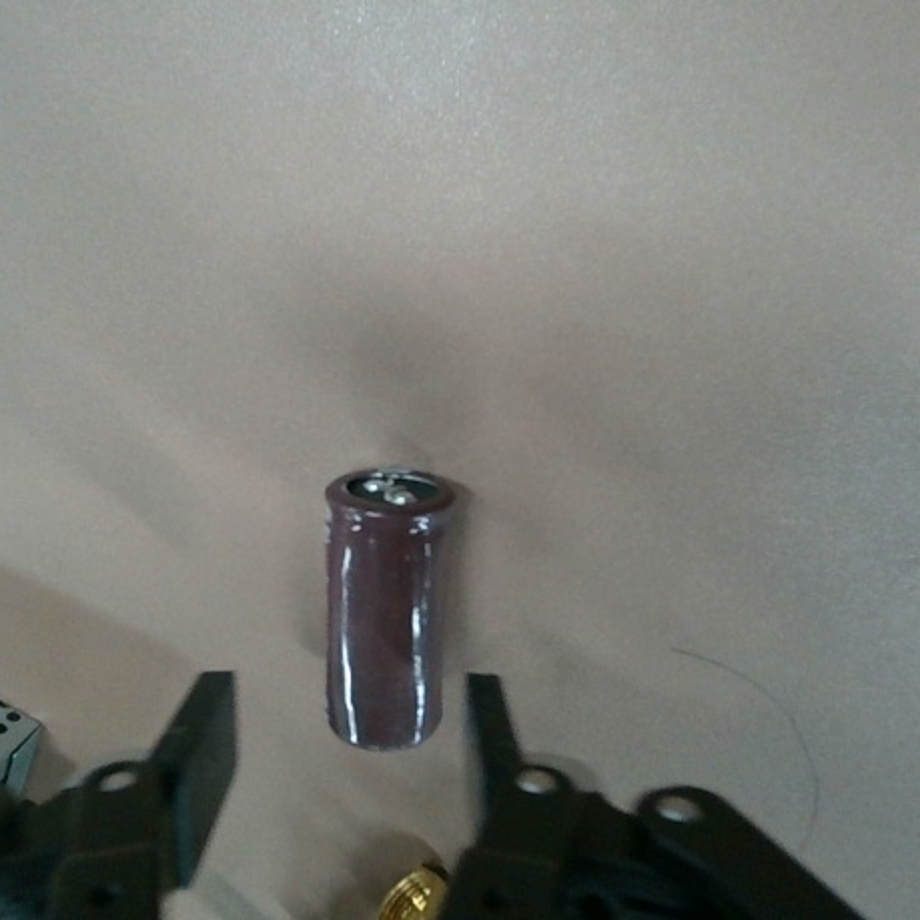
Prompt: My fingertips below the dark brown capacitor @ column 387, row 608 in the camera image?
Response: yes

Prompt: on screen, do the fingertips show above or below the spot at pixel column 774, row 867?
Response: above

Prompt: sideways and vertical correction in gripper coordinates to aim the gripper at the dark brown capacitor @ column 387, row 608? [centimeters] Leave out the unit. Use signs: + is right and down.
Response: (0.9, -2.7)

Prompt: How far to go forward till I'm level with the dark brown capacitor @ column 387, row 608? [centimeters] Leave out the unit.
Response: 0.8

